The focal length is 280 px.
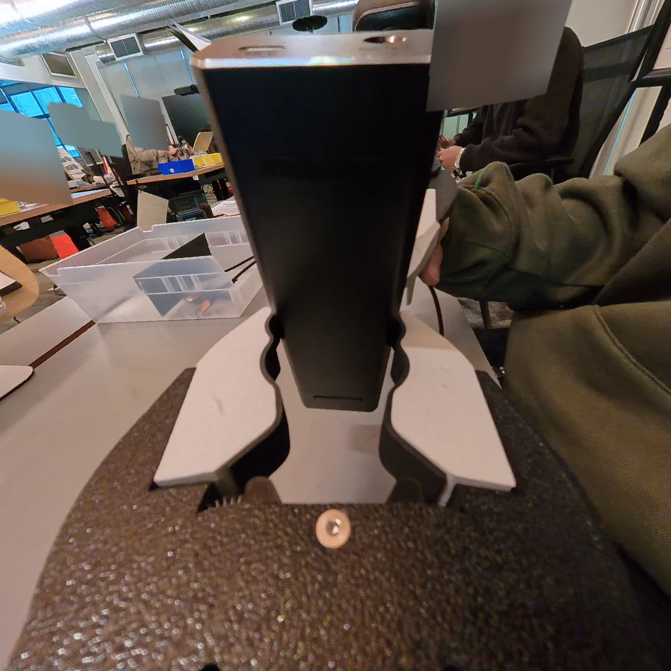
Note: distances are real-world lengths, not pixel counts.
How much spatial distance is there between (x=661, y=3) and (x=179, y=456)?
4.369 m

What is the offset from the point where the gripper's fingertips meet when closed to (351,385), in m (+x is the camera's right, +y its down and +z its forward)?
(0.008, 0.036, 0.000)

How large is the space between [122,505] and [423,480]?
0.064 m

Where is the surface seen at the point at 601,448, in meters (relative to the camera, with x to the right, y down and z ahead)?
(0.182, 0.077, 0.192)

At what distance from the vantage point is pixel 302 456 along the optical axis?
0.231 metres

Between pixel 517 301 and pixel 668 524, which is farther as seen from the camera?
pixel 517 301

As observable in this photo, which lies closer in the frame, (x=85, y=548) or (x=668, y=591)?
(x=85, y=548)

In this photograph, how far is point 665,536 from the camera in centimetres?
15.3

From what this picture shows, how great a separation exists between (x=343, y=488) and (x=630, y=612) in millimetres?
183

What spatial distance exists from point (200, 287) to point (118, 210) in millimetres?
5273

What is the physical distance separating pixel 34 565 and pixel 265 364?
255 millimetres

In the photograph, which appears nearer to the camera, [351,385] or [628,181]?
[351,385]

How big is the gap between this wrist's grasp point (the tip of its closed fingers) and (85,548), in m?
0.114

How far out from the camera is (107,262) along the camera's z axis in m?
0.497

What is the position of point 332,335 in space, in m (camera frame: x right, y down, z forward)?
(-0.001, 0.000, 0.115)

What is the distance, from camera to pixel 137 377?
345 mm

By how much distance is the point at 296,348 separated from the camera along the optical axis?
0.124 meters

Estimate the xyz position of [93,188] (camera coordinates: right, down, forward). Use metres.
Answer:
(-2.731, -1.652, 3.172)

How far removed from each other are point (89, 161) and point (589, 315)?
18.240ft

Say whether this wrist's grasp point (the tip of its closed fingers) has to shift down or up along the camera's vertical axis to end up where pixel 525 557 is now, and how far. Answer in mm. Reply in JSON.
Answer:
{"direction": "down", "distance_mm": 49}

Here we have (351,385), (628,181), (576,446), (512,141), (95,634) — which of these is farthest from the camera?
(512,141)

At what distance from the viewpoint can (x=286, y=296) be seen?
0.331ft

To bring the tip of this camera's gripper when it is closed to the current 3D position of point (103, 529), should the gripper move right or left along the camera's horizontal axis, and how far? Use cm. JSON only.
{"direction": "left", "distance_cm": 4.2}

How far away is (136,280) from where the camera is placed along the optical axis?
0.396 meters

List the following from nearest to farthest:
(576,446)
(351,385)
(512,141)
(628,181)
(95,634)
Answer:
(95,634), (351,385), (576,446), (628,181), (512,141)

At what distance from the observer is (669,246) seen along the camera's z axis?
8.21 inches

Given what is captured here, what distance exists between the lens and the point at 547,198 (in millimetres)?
279
